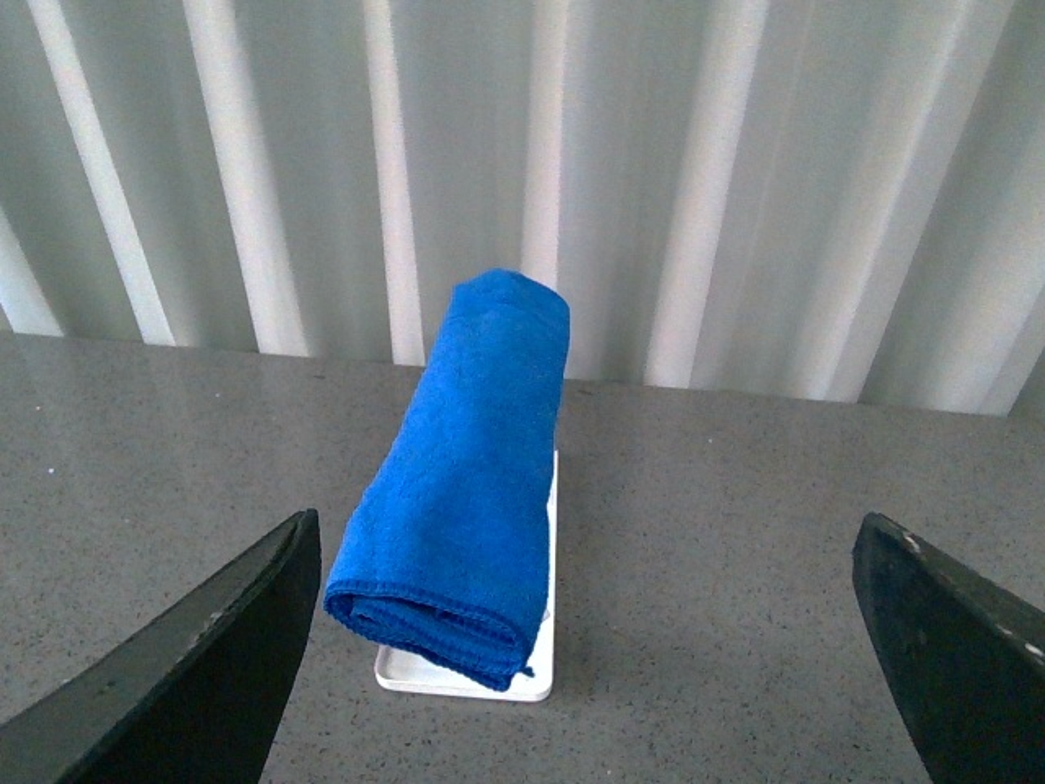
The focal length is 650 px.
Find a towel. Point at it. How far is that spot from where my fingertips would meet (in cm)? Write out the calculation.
Where the fingertips would meet: pixel (579, 539), depth ≈ 10.2 cm
Towel: pixel (466, 474), depth ≈ 31.6 cm
Ahead = object depth - fingertip depth = 31.6 - 10.2 = 21.4 cm
Right of the fingertips ≈ -3.6 cm
Down from the fingertips ≈ 1.4 cm
Total distance = sqrt(ahead^2 + right^2 + down^2) = sqrt(21.4^2 + (-3.6)^2 + 1.4^2) = 21.7 cm
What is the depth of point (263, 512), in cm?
51.5
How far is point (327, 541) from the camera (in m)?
0.488
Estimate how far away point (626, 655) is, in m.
0.413
